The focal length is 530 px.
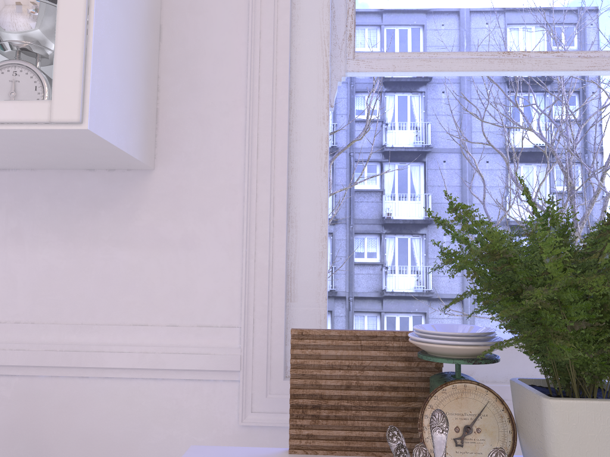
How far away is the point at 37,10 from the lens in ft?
3.39

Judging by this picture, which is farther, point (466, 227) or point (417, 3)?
point (417, 3)

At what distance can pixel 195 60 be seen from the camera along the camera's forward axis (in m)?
1.42

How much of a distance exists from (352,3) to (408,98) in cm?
337

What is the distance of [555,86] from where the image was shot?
4737 mm

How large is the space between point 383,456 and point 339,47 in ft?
3.62

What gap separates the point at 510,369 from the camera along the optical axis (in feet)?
4.41

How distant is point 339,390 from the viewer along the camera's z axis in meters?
1.02

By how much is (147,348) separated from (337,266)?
3.41 m

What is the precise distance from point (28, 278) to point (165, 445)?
0.57m

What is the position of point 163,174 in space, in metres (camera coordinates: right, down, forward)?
(-0.37, -0.14, 1.40)

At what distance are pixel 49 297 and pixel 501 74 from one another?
1401 mm

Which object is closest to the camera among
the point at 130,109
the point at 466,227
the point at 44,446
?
the point at 466,227

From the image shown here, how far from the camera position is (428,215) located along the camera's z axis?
961 mm

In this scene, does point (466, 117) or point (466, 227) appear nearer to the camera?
point (466, 227)

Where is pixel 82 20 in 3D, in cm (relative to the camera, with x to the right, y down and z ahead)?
(-43, -40, 103)

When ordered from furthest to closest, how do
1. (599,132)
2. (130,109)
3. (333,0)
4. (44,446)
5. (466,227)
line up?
(599,132) > (333,0) > (44,446) > (130,109) > (466,227)

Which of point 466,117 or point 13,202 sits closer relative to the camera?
point 13,202

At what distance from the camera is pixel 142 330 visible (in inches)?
53.4

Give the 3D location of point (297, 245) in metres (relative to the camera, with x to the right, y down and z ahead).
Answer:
(-0.02, 0.04, 1.40)

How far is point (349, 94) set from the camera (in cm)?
482

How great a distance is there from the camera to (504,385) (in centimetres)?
131

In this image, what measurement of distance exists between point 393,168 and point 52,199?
12.0 feet
